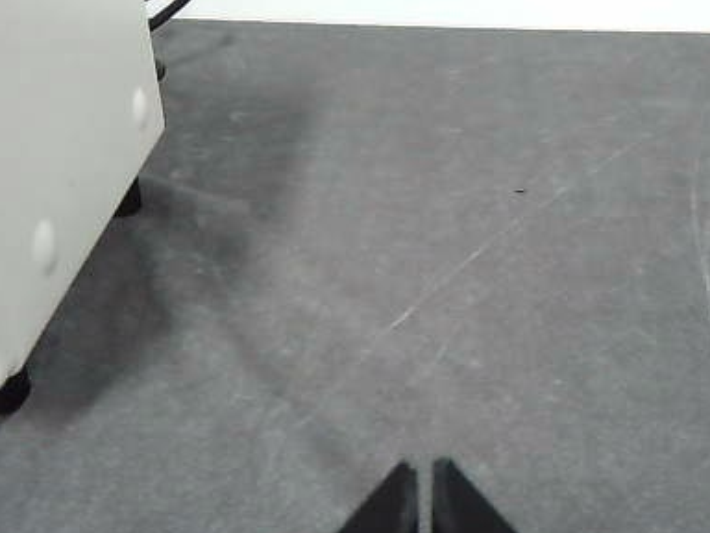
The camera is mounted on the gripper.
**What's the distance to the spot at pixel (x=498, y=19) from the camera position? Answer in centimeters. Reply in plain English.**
It's about 67.9 centimeters away.

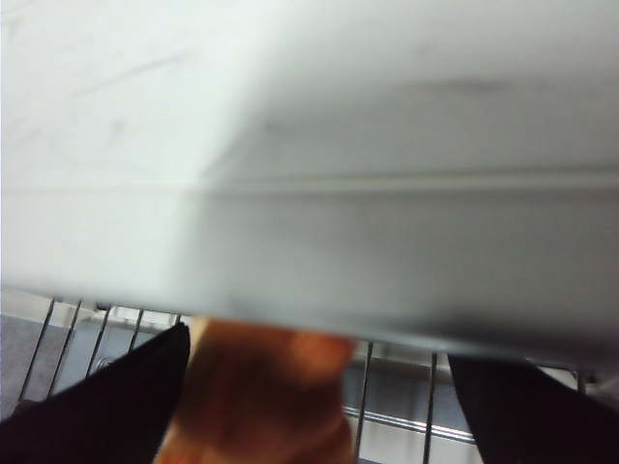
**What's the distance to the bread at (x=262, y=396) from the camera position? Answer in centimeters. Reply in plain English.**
It's about 11.7 centimeters away.

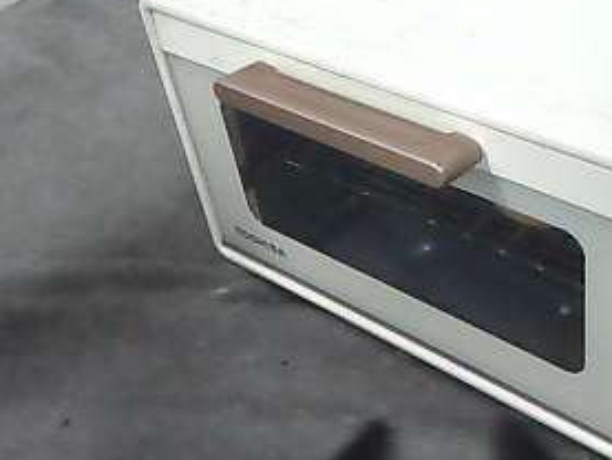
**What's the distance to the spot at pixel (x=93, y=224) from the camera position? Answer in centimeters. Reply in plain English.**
It's about 72.0 centimeters away.

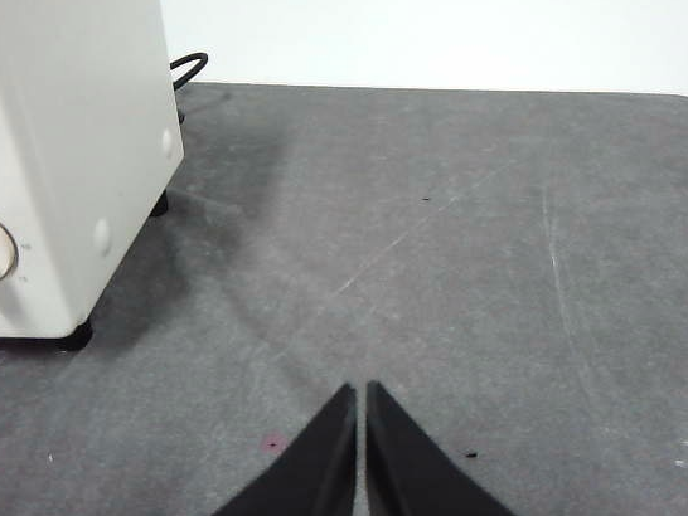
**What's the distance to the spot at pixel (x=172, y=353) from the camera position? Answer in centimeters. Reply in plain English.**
It's about 29.9 centimeters away.

